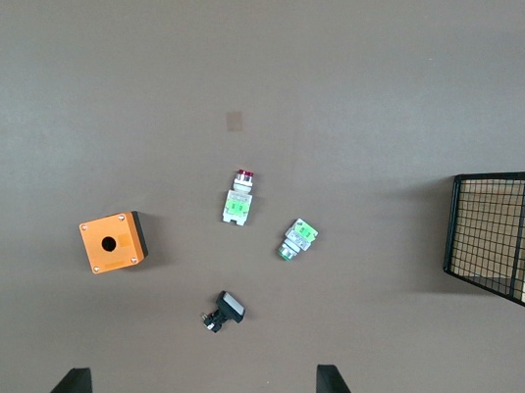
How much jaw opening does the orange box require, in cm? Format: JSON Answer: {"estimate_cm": 8.4}
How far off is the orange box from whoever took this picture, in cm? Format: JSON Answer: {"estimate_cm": 56.7}
